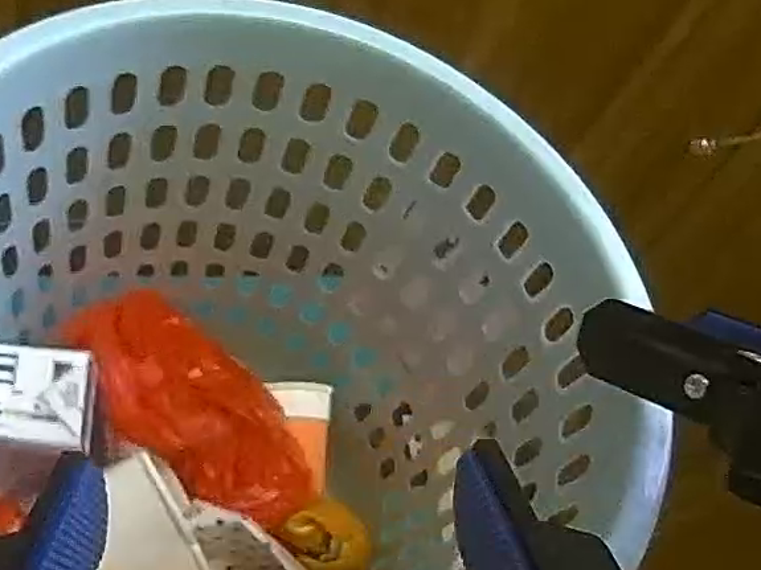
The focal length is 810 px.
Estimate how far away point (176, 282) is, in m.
0.41
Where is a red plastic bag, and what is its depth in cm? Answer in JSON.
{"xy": [176, 394], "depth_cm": 33.1}
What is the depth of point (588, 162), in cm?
55.5
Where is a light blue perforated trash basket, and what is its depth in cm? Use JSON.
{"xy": [360, 221], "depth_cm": 36.4}
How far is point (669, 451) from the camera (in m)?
0.23
